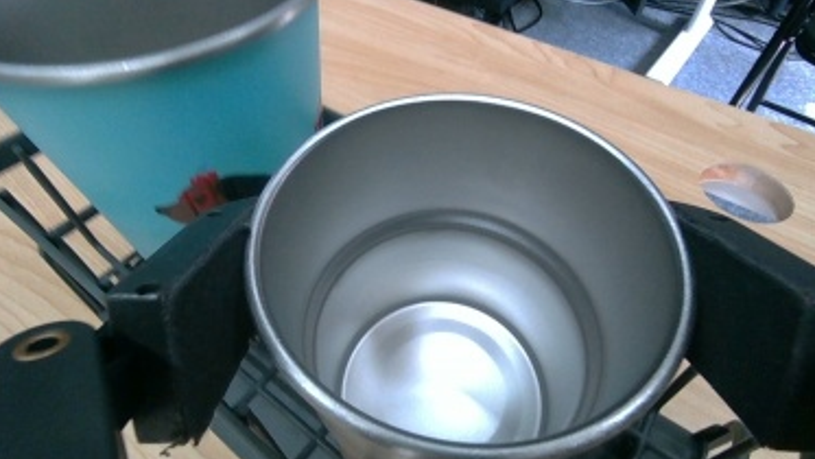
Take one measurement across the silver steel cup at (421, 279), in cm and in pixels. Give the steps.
Physical span ~ 7.1 cm
Edge pixels: (245, 279), (691, 279)
Span in the image = 691 - 245 = 446 px
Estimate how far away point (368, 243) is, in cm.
11.9
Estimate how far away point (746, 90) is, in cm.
88.0
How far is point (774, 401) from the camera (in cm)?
6.2
